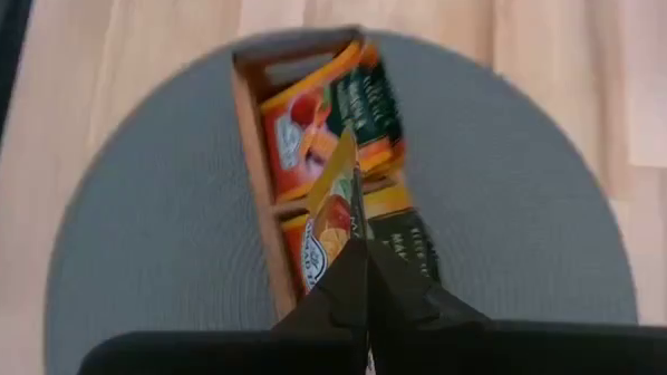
Depth of point (585, 161) from the viewer (cm)? Format: JSON
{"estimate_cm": 24.6}

Depth of point (65, 291) from the viewer (cm)? Format: JSON
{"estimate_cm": 22.4}

Depth of point (110, 71) from the viewer (cm)? Format: JSON
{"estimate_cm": 25.1}

Depth of point (354, 249) from the viewer (cm)? Format: JSON
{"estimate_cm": 9.5}

Depth of point (31, 231) from the viewer (cm)? Format: JSON
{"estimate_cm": 23.1}

Depth of point (153, 73) from the viewer (cm)? Format: JSON
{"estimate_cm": 25.1}

Depth reading at point (38, 328) (cm)? Format: JSON
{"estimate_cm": 22.1}

